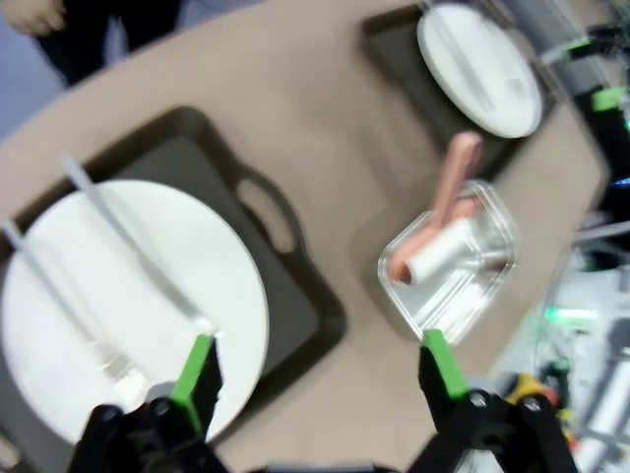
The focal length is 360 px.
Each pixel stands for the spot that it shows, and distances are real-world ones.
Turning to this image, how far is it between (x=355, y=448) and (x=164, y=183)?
0.347m

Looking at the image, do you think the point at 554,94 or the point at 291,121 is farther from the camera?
the point at 554,94

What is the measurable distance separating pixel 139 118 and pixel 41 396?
0.296 m

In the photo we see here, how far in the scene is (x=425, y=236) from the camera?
1.157 feet

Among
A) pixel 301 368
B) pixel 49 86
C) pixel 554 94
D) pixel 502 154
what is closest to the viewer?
pixel 301 368

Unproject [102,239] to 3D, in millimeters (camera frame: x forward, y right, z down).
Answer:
(289, -193, -2)

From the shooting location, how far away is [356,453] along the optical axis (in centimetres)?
35.0

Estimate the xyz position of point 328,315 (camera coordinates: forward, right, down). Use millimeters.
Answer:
(354, 14, 74)

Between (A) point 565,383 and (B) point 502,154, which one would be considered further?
(A) point 565,383

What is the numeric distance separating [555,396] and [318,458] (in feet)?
2.088

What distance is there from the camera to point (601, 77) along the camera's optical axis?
1.072m

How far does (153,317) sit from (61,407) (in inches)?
5.16

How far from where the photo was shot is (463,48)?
1.638 feet

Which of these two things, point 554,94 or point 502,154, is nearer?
point 502,154

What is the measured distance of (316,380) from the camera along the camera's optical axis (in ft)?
1.153

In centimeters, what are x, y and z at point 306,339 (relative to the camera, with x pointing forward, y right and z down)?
(35.0, -0.8, 9.8)

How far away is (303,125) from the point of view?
0.393 metres

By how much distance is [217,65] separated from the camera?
371mm

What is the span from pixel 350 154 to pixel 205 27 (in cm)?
24.4

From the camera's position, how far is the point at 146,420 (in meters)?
0.094

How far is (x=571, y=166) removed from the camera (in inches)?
22.86

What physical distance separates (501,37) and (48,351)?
835 millimetres

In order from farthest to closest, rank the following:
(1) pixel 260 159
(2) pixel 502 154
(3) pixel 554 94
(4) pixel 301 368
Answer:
(3) pixel 554 94 > (2) pixel 502 154 > (1) pixel 260 159 > (4) pixel 301 368
